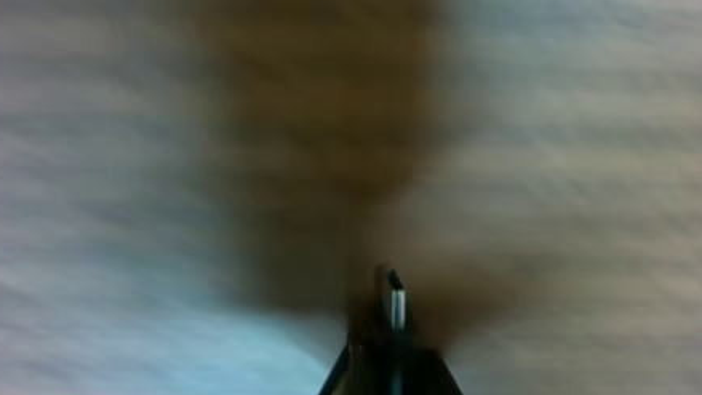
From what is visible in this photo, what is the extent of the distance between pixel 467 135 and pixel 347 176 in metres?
0.021

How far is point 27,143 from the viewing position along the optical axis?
0.277 ft

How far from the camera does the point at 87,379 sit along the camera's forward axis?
10.0 cm

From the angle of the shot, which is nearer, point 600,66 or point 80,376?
point 600,66

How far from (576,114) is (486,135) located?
0.015m

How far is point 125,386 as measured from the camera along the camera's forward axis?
101 mm

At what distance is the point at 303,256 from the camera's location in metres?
0.091

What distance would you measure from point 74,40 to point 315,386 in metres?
0.071

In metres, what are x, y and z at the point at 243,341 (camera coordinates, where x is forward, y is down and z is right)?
(0.097, 0.026, -0.019)

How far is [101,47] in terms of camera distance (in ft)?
0.260

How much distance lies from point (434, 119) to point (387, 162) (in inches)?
0.41

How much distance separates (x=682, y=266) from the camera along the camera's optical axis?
3.62 inches

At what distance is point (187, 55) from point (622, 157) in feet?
0.238

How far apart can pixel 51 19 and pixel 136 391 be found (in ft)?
0.215

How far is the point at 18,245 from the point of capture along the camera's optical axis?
9.1cm

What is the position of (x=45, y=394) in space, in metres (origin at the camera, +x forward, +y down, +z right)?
(0.101, 0.036, -0.055)

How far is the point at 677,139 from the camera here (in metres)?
0.083

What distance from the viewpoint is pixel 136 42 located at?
7.9cm

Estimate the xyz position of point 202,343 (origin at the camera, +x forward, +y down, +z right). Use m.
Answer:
(0.097, 0.026, -0.026)
